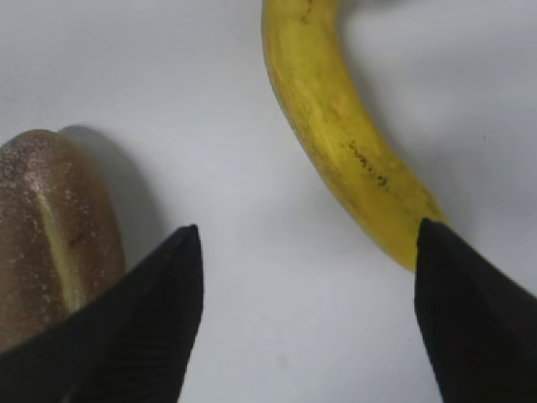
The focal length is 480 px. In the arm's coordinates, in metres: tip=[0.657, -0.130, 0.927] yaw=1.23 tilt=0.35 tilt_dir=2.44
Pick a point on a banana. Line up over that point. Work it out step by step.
Banana: pixel (336, 126)
Going straight down, the gripper lands at: (273, 181)
Offset right in the image: about 0.026 m
Offset up in the image: about 0.031 m
Image right, in the arm's axes = (cos(yaw), sin(yaw)) = (cos(1.23), sin(1.23)) = (0.334, 0.942)
Image up, in the arm's axes = (-sin(yaw), cos(yaw)) = (-0.942, 0.334)
Move = offset right * image right + offset up * image up = 0.026 * (0.334, 0.942) + 0.031 * (-0.942, 0.334) = (-0.021, 0.035) m
Goal = tip + move = (0.657, -0.130) + (-0.021, 0.035) = (0.636, -0.095) m
Length of the move = sqrt((-0.021)^2 + 0.035^2) = 0.041 m
Already lined up (within 0.02 m)? 0.041 >= 0.02, so no
